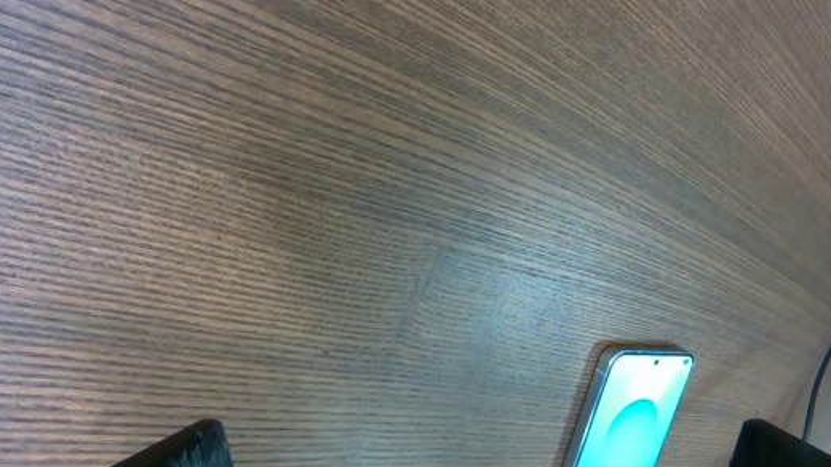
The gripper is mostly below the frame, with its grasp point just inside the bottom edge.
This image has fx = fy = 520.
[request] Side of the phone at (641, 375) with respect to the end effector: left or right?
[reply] right
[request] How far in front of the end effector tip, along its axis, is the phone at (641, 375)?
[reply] 13.3 cm
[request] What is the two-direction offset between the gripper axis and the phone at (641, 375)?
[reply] right 7.7 cm; down 8.8 cm
